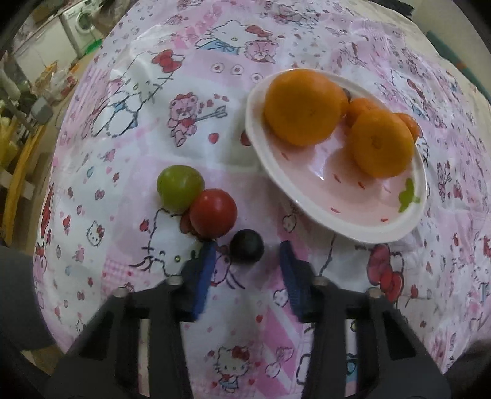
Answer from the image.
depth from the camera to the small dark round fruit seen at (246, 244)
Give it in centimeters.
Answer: It's about 11.6 cm away.
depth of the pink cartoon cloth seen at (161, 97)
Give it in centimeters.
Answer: It's about 14.5 cm away.
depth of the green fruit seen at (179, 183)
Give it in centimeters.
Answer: It's about 11.2 cm away.
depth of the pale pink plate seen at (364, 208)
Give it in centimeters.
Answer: It's about 13.7 cm away.
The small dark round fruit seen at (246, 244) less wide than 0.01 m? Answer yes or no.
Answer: No
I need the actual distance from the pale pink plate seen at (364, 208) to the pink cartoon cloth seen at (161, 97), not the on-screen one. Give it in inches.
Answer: It comes to 8.1 in.
